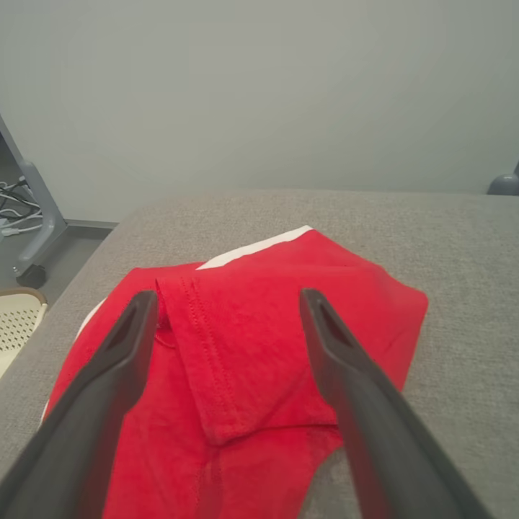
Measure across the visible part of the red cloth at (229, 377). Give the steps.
Real span ≈ 14.4 cm
Opposite edges: (117, 285), (326, 456)
Span in pixels = √((326 - 117)² + (456 - 285)²) = 270 px
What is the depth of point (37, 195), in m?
0.839
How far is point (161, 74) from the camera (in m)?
0.581
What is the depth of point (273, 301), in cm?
17.7
